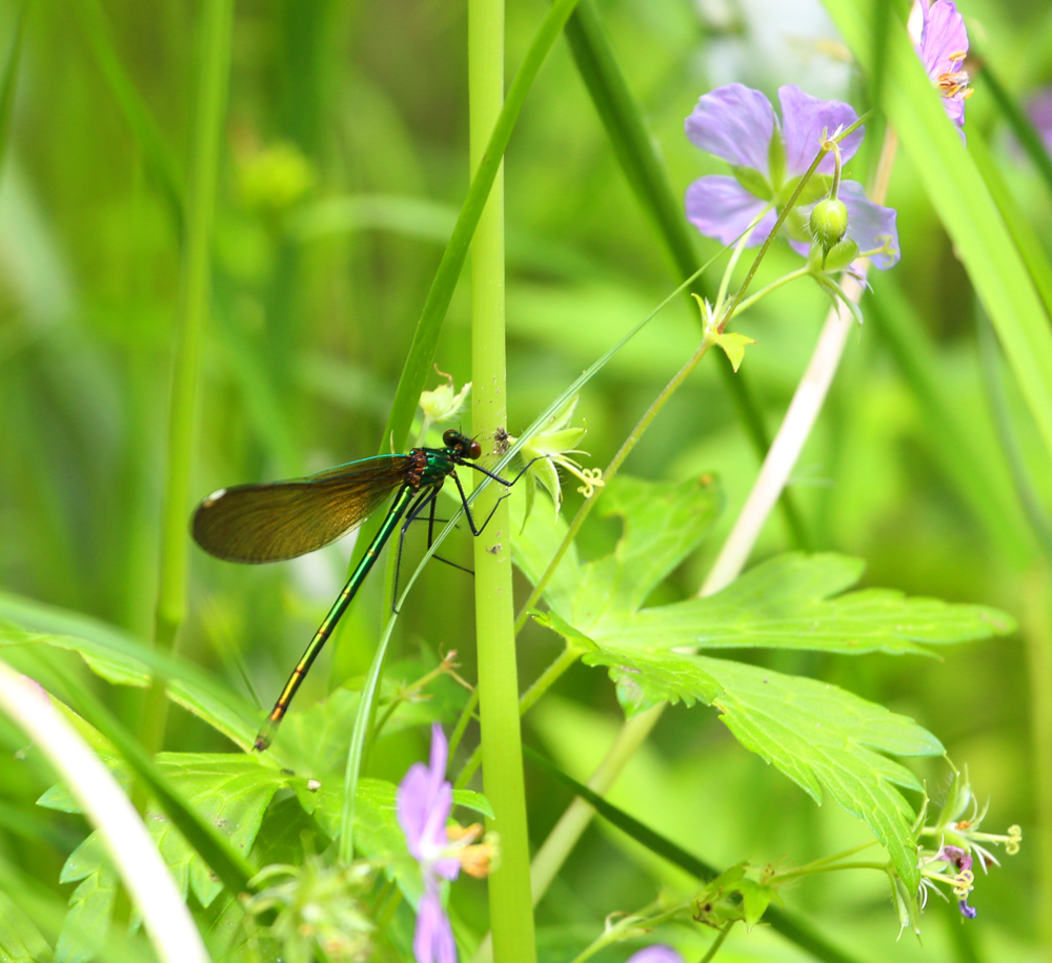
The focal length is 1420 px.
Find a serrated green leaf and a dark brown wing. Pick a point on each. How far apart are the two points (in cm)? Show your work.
Serrated green leaf: pixel (802, 615), depth ≈ 17.3 cm
Dark brown wing: pixel (296, 510), depth ≈ 18.5 cm
Offset in the image plane ≈ 6.5 cm
Depth offset = 18.5 - 17.3 = 1.2 cm
Straight-line distance = √(offset in the image plane² + depth offset²) = √(6.5² + 1.2²) = 6.6 cm
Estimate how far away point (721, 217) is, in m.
0.179
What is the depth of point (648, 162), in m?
0.164
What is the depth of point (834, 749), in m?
0.152
